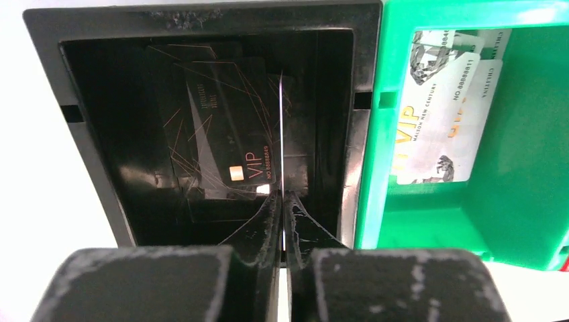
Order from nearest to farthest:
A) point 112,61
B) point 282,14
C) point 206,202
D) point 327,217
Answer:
point 282,14 < point 112,61 < point 327,217 < point 206,202

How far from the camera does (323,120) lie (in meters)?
0.16

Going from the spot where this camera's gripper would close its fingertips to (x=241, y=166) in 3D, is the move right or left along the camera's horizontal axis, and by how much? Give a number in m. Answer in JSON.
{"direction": "left", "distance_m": 0.029}

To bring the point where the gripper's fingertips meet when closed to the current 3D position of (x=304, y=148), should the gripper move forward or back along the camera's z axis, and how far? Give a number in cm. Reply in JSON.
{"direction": "forward", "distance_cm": 4.6}

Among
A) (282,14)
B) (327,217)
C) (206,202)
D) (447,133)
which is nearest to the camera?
(282,14)

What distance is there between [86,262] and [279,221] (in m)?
0.07

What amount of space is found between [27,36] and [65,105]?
0.341 ft

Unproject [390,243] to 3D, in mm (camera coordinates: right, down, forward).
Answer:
(77, 60, 211)

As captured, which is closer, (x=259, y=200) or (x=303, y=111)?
(x=303, y=111)

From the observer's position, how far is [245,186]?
20.9 cm

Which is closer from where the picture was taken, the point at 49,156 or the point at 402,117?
the point at 402,117

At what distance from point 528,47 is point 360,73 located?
0.13 metres

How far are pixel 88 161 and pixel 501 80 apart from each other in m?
0.24

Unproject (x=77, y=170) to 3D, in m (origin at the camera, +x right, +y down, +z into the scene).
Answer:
(-0.155, 0.006, 0.212)

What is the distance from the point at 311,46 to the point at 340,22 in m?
0.07

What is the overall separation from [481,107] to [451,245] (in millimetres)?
99

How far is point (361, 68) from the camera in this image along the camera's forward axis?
107 mm

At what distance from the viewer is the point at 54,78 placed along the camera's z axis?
0.10m

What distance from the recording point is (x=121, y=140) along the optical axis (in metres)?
0.13

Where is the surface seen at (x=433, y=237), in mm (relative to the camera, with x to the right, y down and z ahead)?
(110, 56, 214)

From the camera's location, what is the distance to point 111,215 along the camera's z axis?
0.441ft

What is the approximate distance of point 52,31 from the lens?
9.7 centimetres

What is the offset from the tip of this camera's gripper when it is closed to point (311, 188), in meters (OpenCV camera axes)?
(0.020, 0.002, 0.061)

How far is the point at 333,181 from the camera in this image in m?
0.15

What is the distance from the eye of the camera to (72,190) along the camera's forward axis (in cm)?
22.0

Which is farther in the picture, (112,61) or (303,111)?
(303,111)

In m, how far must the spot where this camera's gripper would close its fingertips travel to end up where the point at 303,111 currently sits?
0.06
